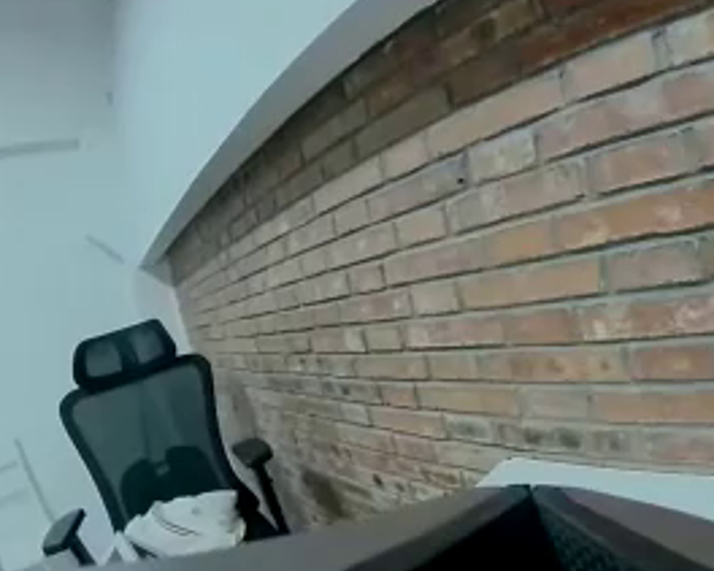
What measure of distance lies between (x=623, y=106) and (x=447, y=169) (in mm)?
274

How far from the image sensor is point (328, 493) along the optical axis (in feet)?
4.092

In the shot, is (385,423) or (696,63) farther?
(385,423)

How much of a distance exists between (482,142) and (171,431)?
1.371 m

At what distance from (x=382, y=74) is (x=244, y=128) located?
0.325m

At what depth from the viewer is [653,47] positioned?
31.5 cm

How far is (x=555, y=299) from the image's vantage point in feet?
1.569

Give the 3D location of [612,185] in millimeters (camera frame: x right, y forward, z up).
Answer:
(273, 385, 116)

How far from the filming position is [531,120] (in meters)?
0.458

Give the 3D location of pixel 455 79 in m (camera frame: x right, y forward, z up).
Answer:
(0.121, 0.542, 0.293)

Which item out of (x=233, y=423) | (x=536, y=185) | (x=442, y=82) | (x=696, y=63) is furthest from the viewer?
(x=233, y=423)

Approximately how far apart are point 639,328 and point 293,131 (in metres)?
0.809

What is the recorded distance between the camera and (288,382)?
1240 mm

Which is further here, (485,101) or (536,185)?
(485,101)

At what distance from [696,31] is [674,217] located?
0.671ft

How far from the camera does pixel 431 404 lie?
0.730 meters

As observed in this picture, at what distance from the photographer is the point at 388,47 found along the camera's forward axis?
641mm

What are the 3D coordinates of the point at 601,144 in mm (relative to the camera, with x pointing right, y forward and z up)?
(263, 390, 165)

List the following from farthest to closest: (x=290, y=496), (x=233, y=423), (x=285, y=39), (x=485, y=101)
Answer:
1. (x=233, y=423)
2. (x=290, y=496)
3. (x=285, y=39)
4. (x=485, y=101)

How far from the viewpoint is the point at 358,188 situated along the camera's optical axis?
770 millimetres

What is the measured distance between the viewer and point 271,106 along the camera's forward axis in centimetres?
77.6

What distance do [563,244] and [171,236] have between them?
1.625 metres
